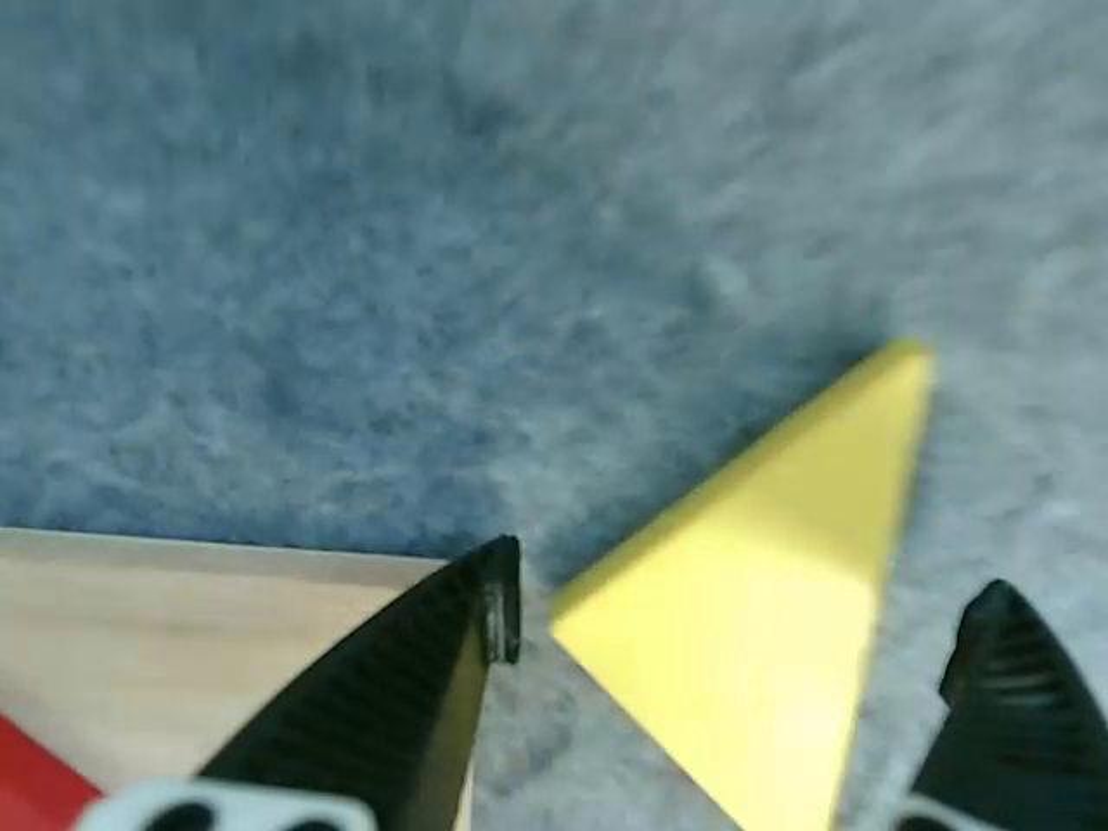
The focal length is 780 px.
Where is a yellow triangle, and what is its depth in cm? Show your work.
Position in the image: (724, 624)
Edge pixels: (629, 540), (879, 598)
Apparent span = √((879 - 629)² + (598 - 540)²) = 257 px
True span ≈ 4.0 cm
Distance = focal length × true span / apparent span = 780 × 4.0 / 257 = 12.1 cm
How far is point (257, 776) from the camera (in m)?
0.08
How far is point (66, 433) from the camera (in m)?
0.12
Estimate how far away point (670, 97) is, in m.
0.11
